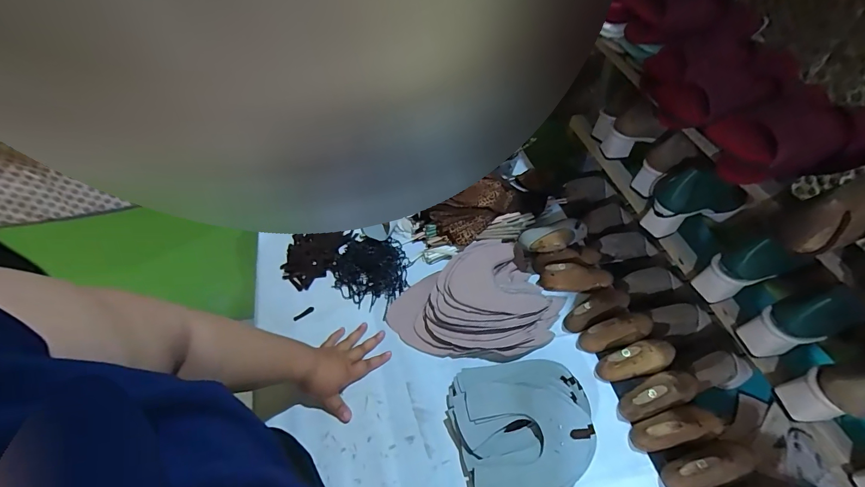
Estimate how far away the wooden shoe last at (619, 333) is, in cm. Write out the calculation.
Endpoints: (577, 346), (652, 319)
Physical size ≈ 13.8 cm
Apparent size = √((652 - 577)² + (346 - 319)²) = 80 px
Focal length ≈ 380 px
Distance from the camera = focal length × physical size / apparent size = 380 × 13.8 / 80 = 65.5 cm
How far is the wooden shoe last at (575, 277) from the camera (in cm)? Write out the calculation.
Endpoints: (540, 276), (613, 279)
Physical size ≈ 14.2 cm
Apparent size = √((613 - 540)² + (279 - 276)²) = 73 px
Distance from the camera = focal length × physical size / apparent size = 380 × 14.2 / 73 = 73.9 cm
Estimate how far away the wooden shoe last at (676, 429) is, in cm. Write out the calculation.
Endpoints: (630, 443), (723, 421)
Physical size ≈ 14.2 cm
Apparent size = √((723 - 630)² + (443 - 421)²) = 96 px
Distance from the camera = focal length × physical size / apparent size = 380 × 14.2 / 96 = 56.2 cm
